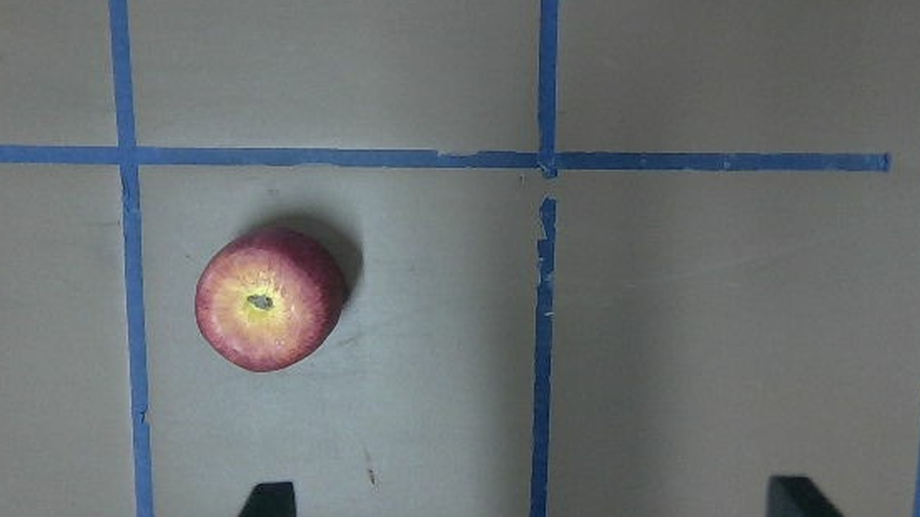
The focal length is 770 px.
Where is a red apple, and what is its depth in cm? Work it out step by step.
Pixel: (272, 286)
Opposite edges: (217, 350), (321, 246)
Apparent span = sqrt((321 - 217)^2 + (350 - 246)^2) = 147 px
True span ≈ 7.5 cm
Depth = focal length * true span / apparent span = 770 * 7.5 / 147 = 39.3 cm
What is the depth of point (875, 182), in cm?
44.8
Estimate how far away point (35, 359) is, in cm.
45.6
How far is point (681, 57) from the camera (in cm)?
43.5
